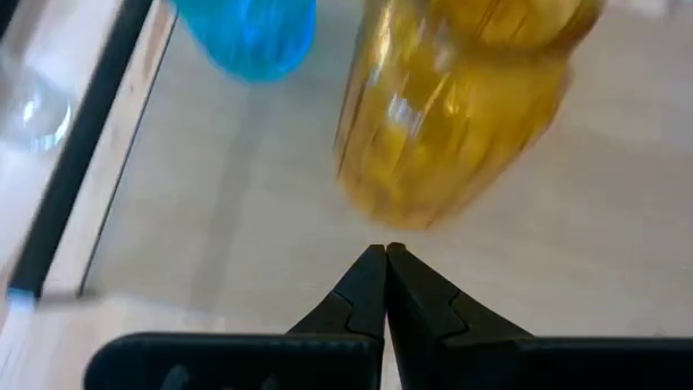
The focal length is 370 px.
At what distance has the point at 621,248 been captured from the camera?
169mm

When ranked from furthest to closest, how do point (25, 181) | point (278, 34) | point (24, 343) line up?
1. point (25, 181)
2. point (24, 343)
3. point (278, 34)

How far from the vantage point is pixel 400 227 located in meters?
0.16

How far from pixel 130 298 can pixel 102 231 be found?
0.03 meters

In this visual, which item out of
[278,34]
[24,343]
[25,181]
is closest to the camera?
[278,34]

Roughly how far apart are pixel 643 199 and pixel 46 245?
25.5cm

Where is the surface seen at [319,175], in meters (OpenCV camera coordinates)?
(-0.012, -0.009, 0.174)

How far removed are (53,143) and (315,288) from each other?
0.998ft

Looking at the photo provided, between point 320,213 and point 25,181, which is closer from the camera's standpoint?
point 320,213

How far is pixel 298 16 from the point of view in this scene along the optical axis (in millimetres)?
155

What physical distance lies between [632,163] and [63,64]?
1.479 feet

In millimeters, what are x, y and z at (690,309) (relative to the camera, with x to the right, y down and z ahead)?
(156, 52, 162)

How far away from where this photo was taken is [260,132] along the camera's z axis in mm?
178

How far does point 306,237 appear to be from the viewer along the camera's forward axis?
16.7cm

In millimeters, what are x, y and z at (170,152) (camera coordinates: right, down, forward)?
(-82, -20, 173)

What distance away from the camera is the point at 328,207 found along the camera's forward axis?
170 millimetres

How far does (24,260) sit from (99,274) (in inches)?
1.22

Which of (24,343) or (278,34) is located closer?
(278,34)

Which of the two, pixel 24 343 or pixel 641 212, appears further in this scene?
pixel 24 343

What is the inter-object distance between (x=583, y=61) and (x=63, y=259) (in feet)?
0.84

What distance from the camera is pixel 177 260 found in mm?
162

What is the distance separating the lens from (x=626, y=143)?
0.18m

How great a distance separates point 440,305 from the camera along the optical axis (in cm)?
6.8
